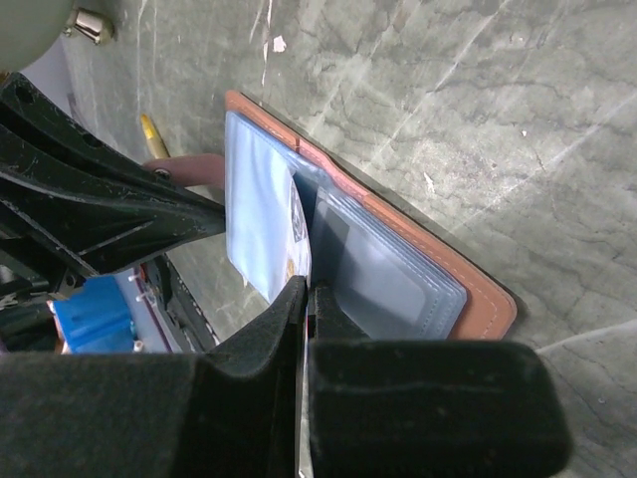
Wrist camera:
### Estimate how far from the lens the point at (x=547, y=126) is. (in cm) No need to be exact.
9

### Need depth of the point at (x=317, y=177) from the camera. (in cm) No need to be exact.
15

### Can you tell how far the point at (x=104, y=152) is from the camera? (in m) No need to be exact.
0.20

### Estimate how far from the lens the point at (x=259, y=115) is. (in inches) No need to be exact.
7

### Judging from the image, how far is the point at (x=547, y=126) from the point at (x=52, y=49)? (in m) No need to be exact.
0.66

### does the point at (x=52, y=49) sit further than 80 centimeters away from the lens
no

